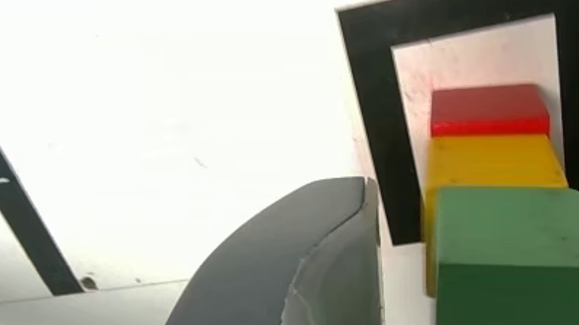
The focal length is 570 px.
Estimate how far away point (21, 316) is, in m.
0.32
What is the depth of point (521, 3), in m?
0.21
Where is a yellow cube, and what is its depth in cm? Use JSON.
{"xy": [493, 161], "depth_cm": 17.3}
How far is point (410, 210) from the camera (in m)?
0.26
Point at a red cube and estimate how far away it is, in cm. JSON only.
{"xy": [489, 108], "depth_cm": 20.2}
